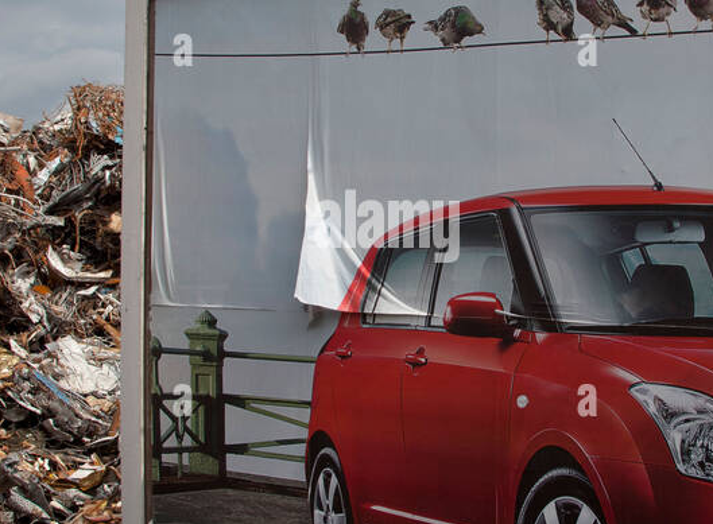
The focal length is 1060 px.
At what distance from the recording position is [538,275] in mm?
3853

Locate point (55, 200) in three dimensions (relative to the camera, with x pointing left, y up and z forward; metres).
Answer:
(4.10, 0.84, 14.71)

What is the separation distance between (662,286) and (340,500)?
1.61m

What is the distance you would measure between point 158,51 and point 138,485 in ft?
6.51

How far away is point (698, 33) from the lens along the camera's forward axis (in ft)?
11.8

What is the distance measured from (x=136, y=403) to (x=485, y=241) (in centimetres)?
186

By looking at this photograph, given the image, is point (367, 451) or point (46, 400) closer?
point (367, 451)

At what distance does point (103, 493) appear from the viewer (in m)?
9.36

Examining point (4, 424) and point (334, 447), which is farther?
point (4, 424)

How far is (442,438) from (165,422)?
1385mm

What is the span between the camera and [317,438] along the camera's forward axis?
4.45m

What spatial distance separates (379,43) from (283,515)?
6.58 ft

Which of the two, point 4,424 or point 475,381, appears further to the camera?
point 4,424

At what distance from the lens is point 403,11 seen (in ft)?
14.0

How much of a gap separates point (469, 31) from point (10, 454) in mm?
7213

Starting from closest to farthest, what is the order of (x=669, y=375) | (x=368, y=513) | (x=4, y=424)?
(x=669, y=375) < (x=368, y=513) < (x=4, y=424)

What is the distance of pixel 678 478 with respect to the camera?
137 inches

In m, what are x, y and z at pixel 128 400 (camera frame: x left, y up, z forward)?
(1.04, -0.64, 4.89)

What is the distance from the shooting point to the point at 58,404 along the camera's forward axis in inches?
410

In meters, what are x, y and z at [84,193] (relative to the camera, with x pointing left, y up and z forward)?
(3.71, 0.94, 14.70)

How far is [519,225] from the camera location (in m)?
3.93

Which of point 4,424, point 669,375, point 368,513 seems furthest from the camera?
point 4,424

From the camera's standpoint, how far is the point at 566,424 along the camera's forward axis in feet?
12.2
